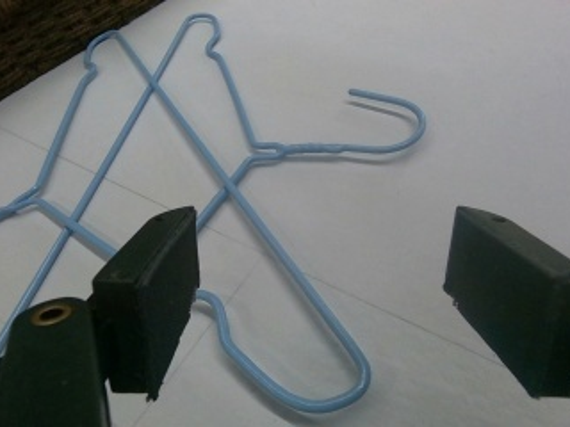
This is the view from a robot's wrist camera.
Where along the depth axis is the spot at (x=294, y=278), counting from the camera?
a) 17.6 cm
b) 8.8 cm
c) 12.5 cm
a
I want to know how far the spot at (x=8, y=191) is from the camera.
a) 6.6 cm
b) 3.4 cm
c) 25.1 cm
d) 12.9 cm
c
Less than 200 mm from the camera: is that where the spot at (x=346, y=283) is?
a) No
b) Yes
b
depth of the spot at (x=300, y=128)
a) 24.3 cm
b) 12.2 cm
a
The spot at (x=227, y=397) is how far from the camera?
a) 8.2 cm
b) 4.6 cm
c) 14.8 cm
c
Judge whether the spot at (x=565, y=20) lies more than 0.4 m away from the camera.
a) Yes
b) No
b
